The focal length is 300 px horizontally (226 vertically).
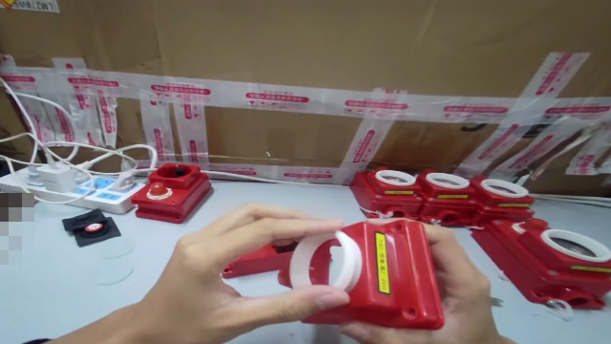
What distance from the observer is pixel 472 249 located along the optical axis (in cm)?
42.4

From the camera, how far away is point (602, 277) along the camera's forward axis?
0.35m

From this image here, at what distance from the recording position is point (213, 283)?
0.446ft

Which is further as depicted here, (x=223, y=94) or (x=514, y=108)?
(x=514, y=108)

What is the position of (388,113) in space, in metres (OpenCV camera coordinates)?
(0.106, -0.102, 0.445)

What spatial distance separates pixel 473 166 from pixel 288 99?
0.34 metres

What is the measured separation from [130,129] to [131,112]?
0.04 meters

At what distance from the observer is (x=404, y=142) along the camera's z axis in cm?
49.3

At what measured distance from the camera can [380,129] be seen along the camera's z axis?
0.46 m

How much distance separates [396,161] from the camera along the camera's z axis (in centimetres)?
54.3

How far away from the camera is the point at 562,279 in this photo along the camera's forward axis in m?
0.34

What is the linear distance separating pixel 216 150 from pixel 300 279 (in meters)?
0.36

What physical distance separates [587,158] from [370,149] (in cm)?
32.9

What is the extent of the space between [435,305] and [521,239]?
0.980 ft

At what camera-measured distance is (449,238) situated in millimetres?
188

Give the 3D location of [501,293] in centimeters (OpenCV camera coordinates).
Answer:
(20.1, 17.1, 34.9)

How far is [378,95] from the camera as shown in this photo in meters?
0.43

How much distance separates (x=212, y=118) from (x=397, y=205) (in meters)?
0.31

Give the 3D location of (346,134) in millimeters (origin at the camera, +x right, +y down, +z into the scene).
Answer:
(54, -70, 467)
